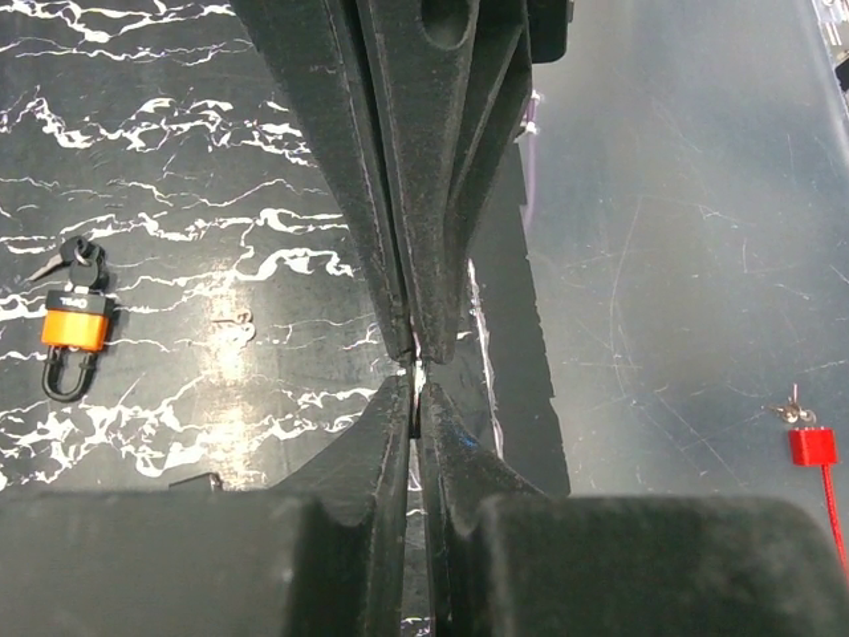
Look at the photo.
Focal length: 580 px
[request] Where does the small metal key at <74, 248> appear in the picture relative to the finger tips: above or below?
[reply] Above.
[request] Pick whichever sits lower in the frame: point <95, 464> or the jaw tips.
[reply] Point <95, 464>.
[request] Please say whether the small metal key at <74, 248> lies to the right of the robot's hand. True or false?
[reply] False.
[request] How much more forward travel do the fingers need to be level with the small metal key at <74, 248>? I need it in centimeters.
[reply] 25.7 cm.
